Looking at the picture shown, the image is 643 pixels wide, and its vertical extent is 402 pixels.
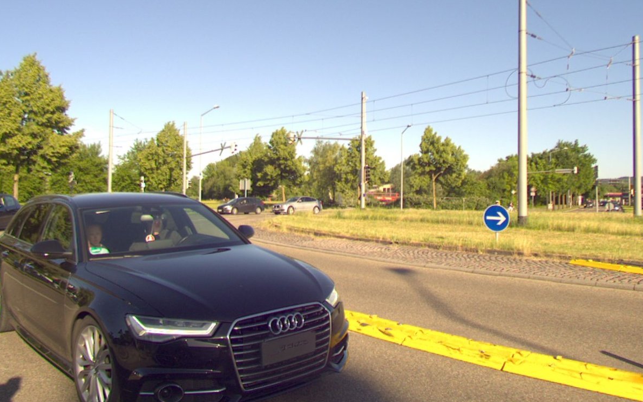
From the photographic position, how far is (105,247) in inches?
269

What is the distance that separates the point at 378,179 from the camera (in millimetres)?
66924

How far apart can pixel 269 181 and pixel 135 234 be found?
55.4 meters

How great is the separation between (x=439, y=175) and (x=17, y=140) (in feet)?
159

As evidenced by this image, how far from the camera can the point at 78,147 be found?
41.4m

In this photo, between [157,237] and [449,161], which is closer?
[157,237]

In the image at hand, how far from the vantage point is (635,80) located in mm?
25217

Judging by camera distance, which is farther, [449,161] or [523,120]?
[449,161]

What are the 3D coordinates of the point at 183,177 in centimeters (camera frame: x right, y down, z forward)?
(-1335, -224, 5192)

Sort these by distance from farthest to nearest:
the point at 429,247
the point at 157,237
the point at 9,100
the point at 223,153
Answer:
the point at 223,153, the point at 9,100, the point at 429,247, the point at 157,237

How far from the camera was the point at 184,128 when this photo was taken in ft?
170

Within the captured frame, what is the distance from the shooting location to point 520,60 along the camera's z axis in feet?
66.0

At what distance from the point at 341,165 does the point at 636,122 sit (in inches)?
1662

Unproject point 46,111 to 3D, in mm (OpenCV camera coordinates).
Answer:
(-19681, -6278, 37850)

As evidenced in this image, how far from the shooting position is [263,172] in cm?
6891

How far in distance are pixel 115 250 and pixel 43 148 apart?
3798 cm

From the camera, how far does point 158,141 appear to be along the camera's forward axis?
61230mm

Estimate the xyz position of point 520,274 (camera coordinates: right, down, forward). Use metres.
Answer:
(3.43, 1.22, 9.42)

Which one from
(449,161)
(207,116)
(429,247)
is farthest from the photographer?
(449,161)

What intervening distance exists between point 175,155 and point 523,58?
47.6 metres

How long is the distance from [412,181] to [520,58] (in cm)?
4812

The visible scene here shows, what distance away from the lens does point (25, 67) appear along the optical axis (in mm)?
38256

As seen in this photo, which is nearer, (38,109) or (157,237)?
(157,237)
